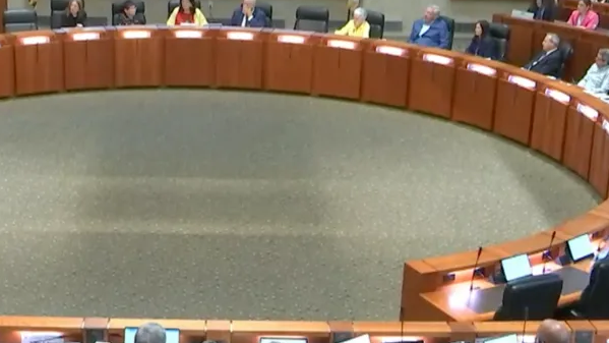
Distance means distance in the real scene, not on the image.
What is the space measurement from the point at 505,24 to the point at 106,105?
5736mm

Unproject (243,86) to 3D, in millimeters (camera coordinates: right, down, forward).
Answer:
(-828, -1152, 14955)

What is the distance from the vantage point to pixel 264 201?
34.5ft

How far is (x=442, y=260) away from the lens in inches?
295

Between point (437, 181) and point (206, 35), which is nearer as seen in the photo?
point (437, 181)

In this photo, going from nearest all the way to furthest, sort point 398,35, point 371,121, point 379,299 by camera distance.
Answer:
point 379,299
point 371,121
point 398,35

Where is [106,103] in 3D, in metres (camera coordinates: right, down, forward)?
(-2.54, -0.88, 14.03)

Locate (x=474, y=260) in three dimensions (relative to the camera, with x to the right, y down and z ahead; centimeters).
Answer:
(113, 60, 751)

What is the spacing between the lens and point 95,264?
8729 mm

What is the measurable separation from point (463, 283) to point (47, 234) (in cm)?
375

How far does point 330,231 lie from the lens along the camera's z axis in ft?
31.9

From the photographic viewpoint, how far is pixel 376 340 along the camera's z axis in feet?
21.1

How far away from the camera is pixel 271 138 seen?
1266 cm

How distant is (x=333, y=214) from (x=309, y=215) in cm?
23

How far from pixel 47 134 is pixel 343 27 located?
5.12 m

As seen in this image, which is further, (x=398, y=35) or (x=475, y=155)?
(x=398, y=35)

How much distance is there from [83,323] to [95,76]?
8745 mm

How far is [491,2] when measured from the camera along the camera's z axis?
1990cm

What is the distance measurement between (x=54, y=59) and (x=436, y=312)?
8.52 meters

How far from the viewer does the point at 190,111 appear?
13.8 metres

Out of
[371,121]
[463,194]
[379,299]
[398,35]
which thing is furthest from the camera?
[398,35]

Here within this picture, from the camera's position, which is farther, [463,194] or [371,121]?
[371,121]

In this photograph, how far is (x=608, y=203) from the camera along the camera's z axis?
8559 mm
